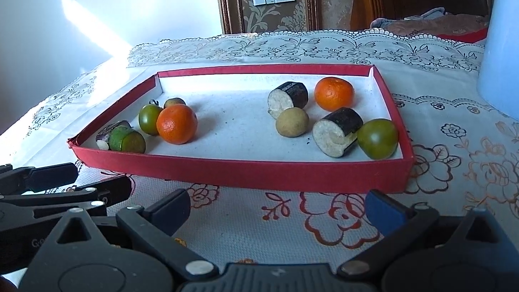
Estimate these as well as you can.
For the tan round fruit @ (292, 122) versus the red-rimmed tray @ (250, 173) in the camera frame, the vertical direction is up.
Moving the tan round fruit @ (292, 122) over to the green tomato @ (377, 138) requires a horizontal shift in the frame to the right.
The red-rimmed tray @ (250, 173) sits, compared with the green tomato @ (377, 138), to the left in the photo.
